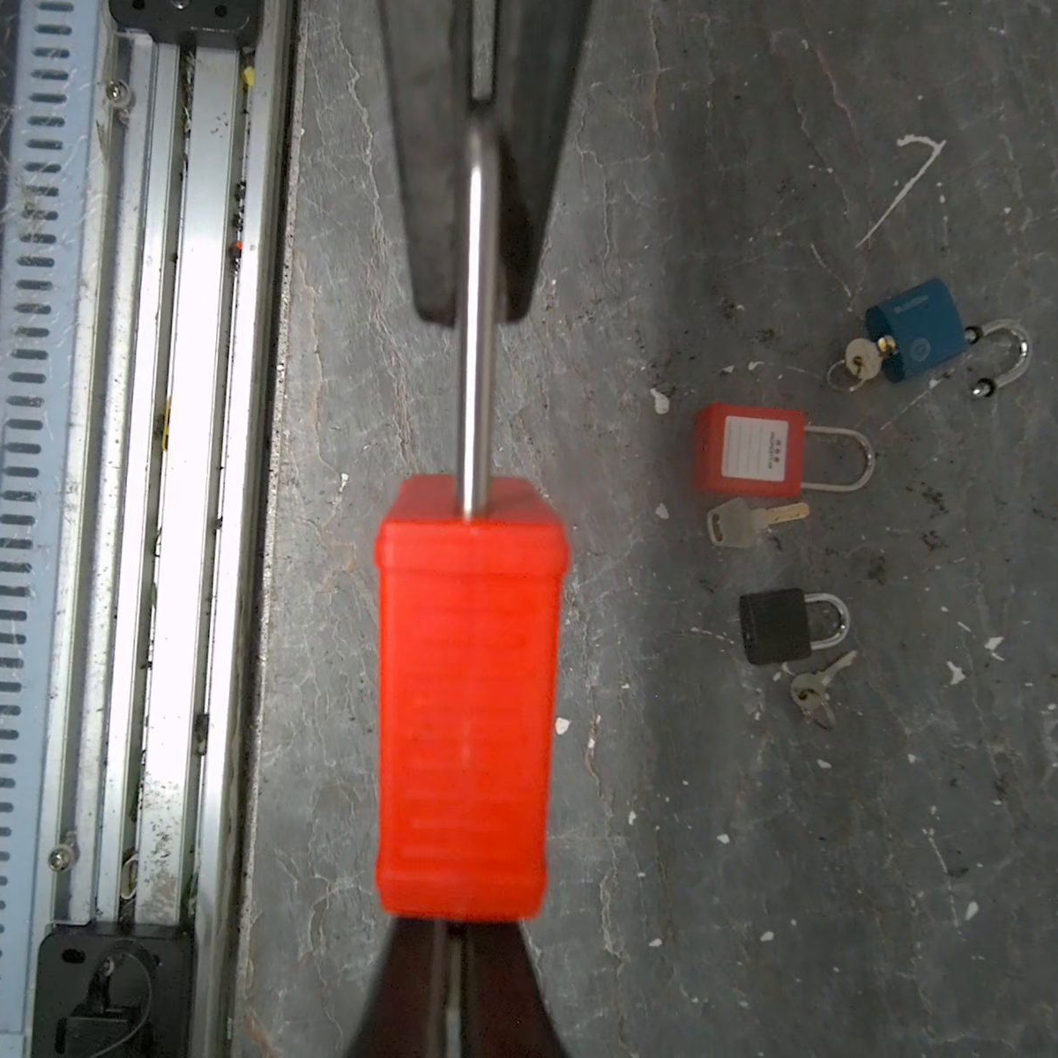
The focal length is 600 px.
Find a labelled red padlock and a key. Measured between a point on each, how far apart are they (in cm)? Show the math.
Labelled red padlock: pixel (469, 578), depth ≈ 6.2 cm
Key: pixel (740, 523), depth ≈ 30.1 cm
Difference in the image plane ≈ 14.4 cm
Depth difference = 30.1 - 6.2 = 23.9 cm
Distance = √(difference in the image plane² + depth difference²) = √(14.4² + 23.9²) = 27.9 cm
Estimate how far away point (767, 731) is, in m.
0.300
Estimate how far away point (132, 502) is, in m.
0.295
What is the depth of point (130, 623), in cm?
29.5
